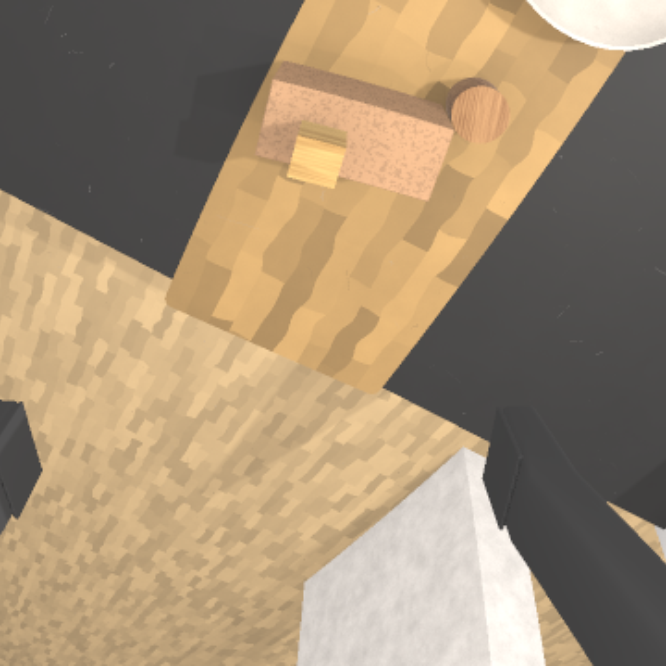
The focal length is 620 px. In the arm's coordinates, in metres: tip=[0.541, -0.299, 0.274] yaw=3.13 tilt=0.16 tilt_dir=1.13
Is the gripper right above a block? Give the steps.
Block: pixel (317, 154)
Where the gripper would land: (330, 61)
Offset right in the picture ≈ -0.004 m
Offset up in the picture ≈ -0.037 m
Picture right, in the arm's axes = (cos(yaw), sin(yaw)) = (cos(3.13), sin(3.13)) = (-1.000, 0.012)
Picture up, in the arm's axes = (-sin(yaw), cos(yaw)) = (-0.012, -1.000)
Move = offset right × picture right + offset up × picture up = -0.004 × (-1.000, 0.012) + (-0.037) × (-0.012, -1.000) = (0.004, 0.037) m
Target = tip + move = (0.541, -0.299) + (0.004, 0.037) = (0.545, -0.262) m
Distance to move = √(0.004² + 0.037²) = 0.037 m
Lined up (within 0.02 m)? 0.037 ≥ 0.02, so no
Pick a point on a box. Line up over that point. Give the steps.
Box: pixel (372, 123)
Where the gripper would land: (330, 61)
Offset right in the picture ≈ 0.028 m
Offset up in the picture ≈ -0.026 m
Picture right, in the arm's axes = (cos(yaw), sin(yaw)) = (cos(3.13), sin(3.13)) = (-1.000, 0.012)
Picture up, in the arm's axes = (-sin(yaw), cos(yaw)) = (-0.012, -1.000)
Move = offset right × picture right + offset up × picture up = 0.028 × (-1.000, 0.012) + (-0.026) × (-0.012, -1.000) = (-0.028, 0.026) m
Target = tip + move = (0.541, -0.299) + (-0.028, 0.026) = (0.513, -0.273) m
Distance to move = √((-0.028)² + 0.026²) = 0.038 m
Lined up before the move (within 0.02 m)? 0.038 ≥ 0.02, so no
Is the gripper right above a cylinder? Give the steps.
Cylinder: pixel (478, 110)
Where the gripper would land: (330, 61)
Offset right in the picture ≈ 0.102 m
Offset up in the picture ≈ -0.022 m
Picture right, in the arm's axes = (cos(yaw), sin(yaw)) = (cos(3.13), sin(3.13)) = (-1.000, 0.012)
Picture up, in the arm's axes = (-sin(yaw), cos(yaw)) = (-0.012, -1.000)
Move = offset right × picture right + offset up × picture up = 0.102 × (-1.000, 0.012) + (-0.022) × (-0.012, -1.000) = (-0.102, 0.023) m
Target = tip + move = (0.541, -0.299) + (-0.102, 0.023) = (0.439, -0.276) m
Distance to move = √((-0.102)² + 0.023²) = 0.105 m
Lined up (within 0.02 m)? 0.105 ≥ 0.02, so no
